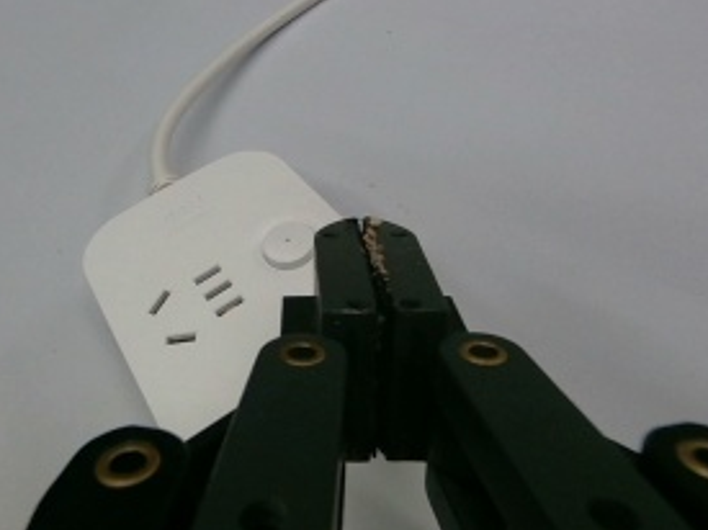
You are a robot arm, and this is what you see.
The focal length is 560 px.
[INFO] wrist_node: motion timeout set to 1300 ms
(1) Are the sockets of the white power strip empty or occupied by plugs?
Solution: Empty
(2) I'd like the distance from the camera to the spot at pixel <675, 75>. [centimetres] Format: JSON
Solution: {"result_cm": 22.5}
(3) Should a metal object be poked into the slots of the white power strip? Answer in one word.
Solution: No
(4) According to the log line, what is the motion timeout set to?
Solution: 1300 ms
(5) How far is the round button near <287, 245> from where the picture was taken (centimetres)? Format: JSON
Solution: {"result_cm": 15.0}
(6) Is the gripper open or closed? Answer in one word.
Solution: Closed
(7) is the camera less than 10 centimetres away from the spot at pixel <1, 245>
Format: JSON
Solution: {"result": false}
